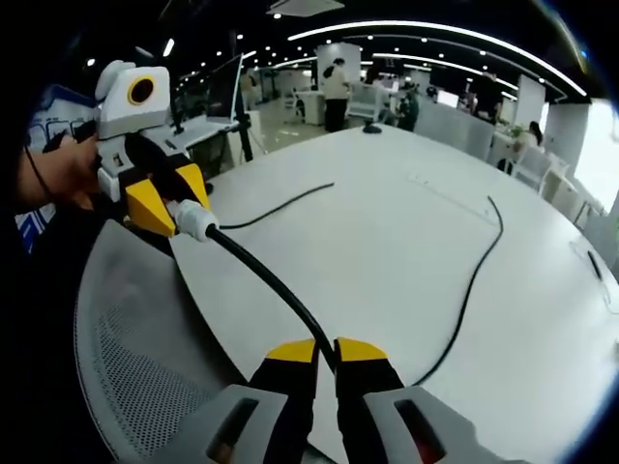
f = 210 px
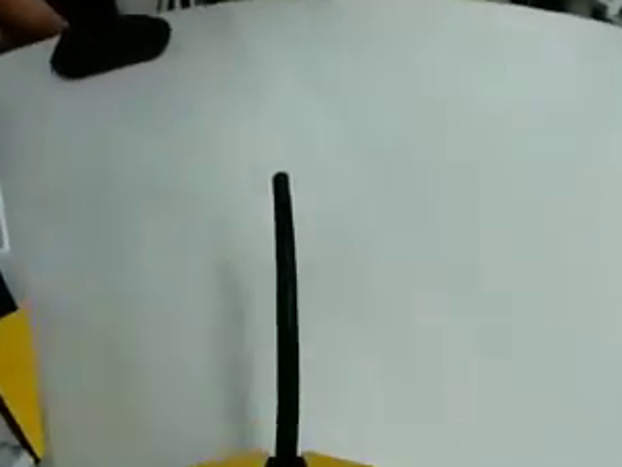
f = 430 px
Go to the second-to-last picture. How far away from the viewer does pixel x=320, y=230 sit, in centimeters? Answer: Estimated at 37.5 cm.
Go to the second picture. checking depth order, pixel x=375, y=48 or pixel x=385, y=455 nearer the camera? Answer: Should be pixel x=385, y=455.
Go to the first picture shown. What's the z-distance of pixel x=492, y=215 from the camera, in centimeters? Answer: Around 41.0 cm.
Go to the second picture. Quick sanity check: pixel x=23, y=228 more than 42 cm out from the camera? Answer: No
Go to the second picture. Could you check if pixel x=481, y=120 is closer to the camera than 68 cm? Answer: Yes
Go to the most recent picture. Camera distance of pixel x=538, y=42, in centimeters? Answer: 42.7 cm or so.
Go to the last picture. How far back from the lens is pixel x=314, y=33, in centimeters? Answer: Looks like 35.2 cm.
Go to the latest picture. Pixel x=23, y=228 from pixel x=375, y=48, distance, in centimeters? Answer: Roughly 30.1 cm in a straight line.
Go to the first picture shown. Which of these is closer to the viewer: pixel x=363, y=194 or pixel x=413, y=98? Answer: Pixel x=363, y=194 is closer.
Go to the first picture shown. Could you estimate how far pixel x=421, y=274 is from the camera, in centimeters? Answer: That's 29.6 cm.
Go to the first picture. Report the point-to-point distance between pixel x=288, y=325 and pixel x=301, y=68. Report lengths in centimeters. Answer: Somewhere around 612.0 cm.
